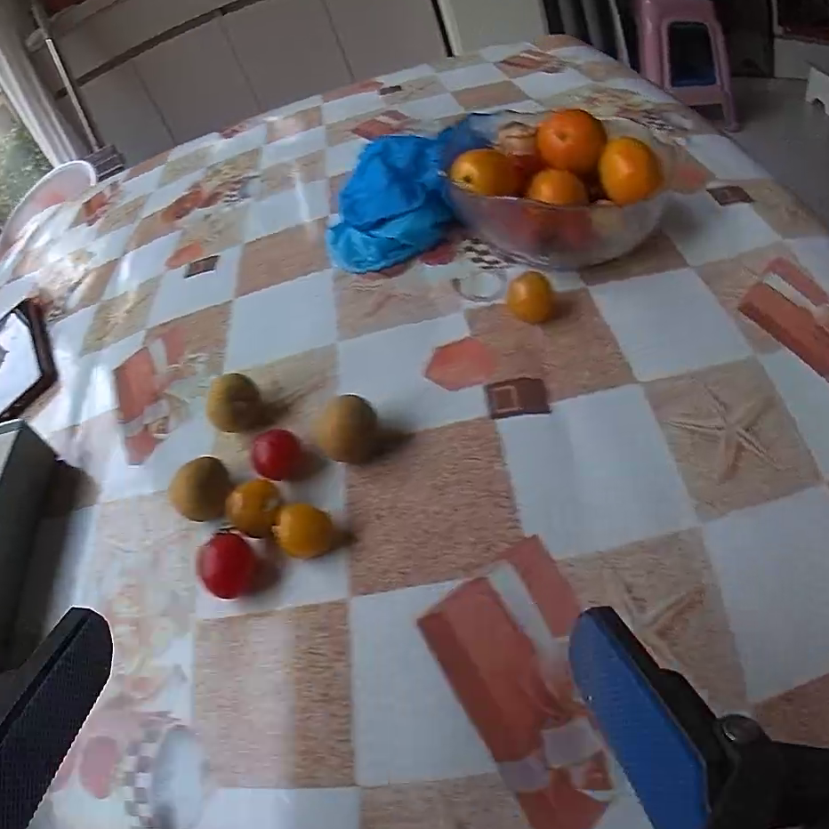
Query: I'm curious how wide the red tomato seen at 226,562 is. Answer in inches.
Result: About 1in
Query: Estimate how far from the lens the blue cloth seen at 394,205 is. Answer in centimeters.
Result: About 28cm
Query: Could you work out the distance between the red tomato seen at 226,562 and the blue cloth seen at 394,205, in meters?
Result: About 0.21m
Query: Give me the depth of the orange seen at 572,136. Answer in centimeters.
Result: About 22cm
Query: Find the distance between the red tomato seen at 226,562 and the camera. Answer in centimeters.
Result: About 19cm
